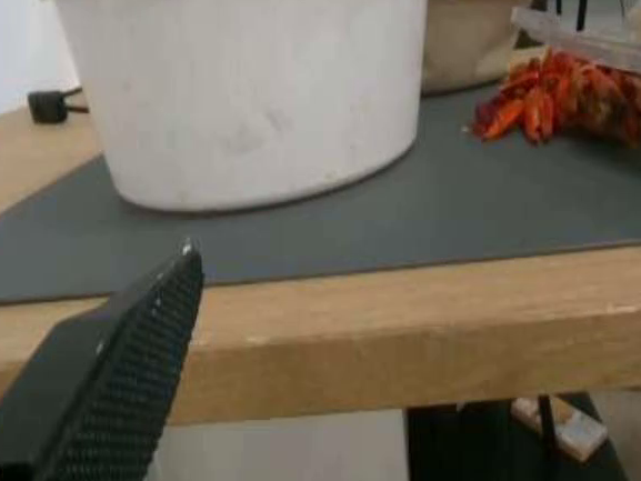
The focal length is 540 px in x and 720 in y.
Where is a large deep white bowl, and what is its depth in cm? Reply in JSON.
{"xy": [249, 72], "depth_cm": 24.7}
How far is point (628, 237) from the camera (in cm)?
18.9
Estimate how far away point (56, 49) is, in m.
0.845
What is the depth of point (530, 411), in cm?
124.2
